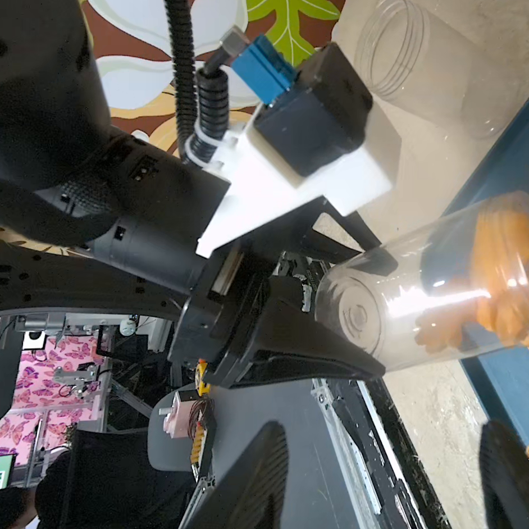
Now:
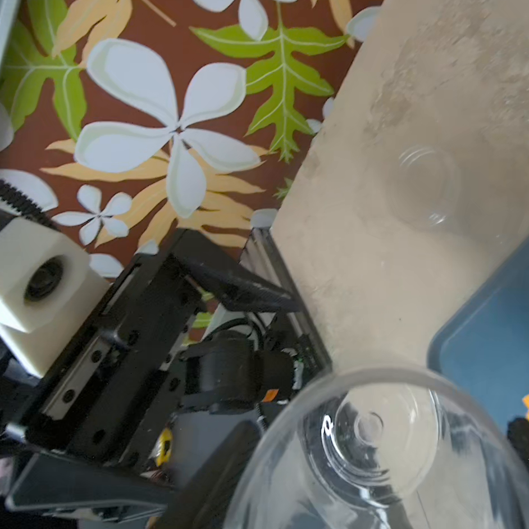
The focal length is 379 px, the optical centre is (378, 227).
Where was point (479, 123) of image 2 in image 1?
out of view
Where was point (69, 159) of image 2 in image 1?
hidden
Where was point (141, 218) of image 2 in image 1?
hidden
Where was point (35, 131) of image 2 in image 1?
hidden
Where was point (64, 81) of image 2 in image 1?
hidden
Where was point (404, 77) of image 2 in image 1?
out of view
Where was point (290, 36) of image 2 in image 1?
out of view
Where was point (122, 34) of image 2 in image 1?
out of view
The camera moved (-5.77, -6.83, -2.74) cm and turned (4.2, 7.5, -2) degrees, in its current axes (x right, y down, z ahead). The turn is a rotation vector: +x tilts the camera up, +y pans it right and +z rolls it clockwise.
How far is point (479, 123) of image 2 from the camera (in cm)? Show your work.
Same point in image 1: out of view, so can't triangulate
Depth by eye ≈ 41.4 cm
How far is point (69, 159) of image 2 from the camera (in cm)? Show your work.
Same point in image 1: hidden, so can't triangulate
Depth by eye ≈ 53.8 cm
